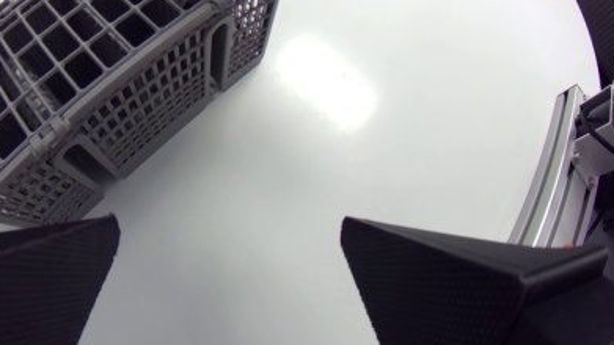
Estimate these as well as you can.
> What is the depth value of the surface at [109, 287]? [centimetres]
20.6 cm
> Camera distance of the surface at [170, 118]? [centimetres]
21.3 cm
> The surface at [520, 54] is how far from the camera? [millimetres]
373 mm
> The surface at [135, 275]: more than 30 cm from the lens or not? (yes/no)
no
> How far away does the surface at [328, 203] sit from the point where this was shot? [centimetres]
26.2 cm
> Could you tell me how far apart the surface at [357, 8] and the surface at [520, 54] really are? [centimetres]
23.1 cm
